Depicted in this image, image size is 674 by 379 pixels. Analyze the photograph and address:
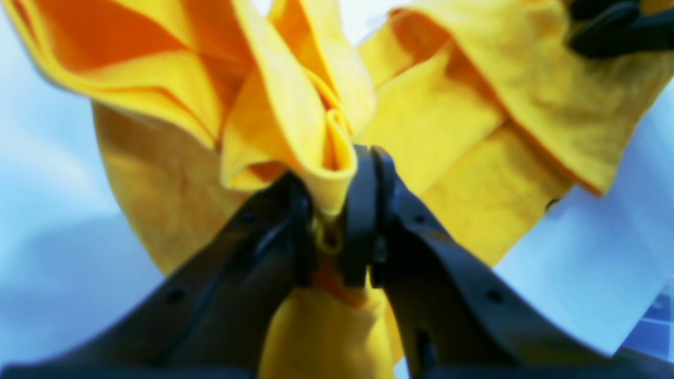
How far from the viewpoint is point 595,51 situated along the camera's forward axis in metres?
0.237

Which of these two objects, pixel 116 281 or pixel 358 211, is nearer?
pixel 358 211

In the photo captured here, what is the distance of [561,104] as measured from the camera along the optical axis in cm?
24.2

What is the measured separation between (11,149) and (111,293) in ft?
0.384

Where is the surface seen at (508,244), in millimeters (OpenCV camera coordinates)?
(120, 39, 231)

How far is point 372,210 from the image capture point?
0.090 meters

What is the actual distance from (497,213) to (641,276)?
125mm

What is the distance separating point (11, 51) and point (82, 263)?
0.154 metres

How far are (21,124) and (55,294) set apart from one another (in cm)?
11.4

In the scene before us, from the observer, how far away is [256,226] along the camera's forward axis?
83 mm

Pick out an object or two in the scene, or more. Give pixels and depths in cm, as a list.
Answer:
- tabletop (614, 238): 24.5 cm

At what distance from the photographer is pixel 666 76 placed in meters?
0.248

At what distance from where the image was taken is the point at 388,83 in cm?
21.6

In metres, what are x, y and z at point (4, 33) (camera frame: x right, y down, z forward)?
(-0.229, -0.107, 0.224)

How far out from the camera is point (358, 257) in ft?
0.300

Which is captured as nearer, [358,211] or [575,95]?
[358,211]

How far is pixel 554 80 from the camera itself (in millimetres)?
241
